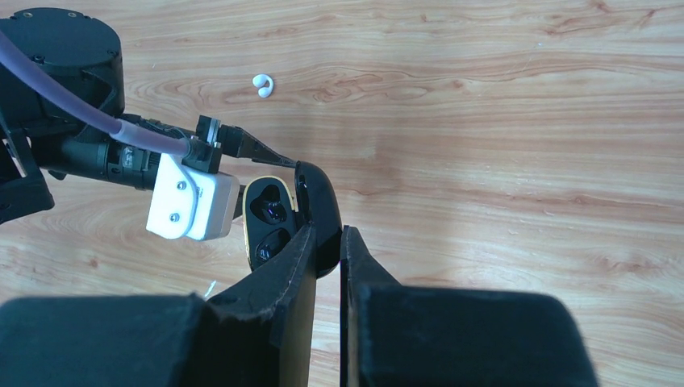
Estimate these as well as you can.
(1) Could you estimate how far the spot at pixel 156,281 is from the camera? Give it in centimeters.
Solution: 46.8
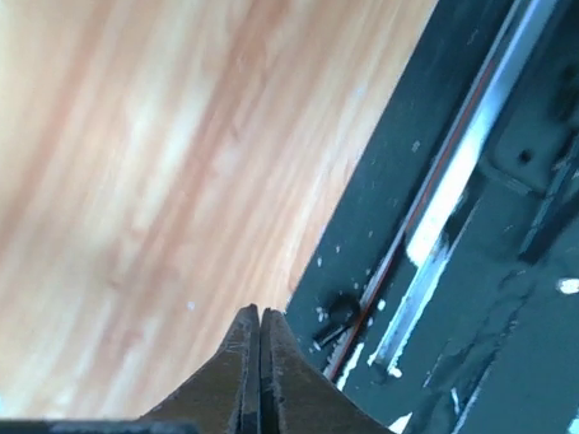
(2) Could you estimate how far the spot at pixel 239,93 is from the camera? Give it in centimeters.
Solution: 23.9
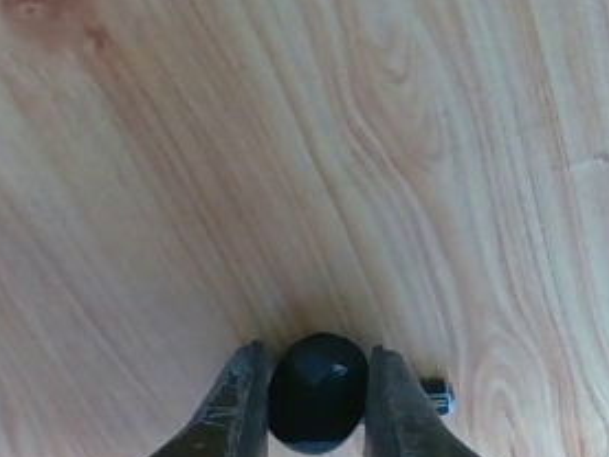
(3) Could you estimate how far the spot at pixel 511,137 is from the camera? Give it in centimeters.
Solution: 13.0
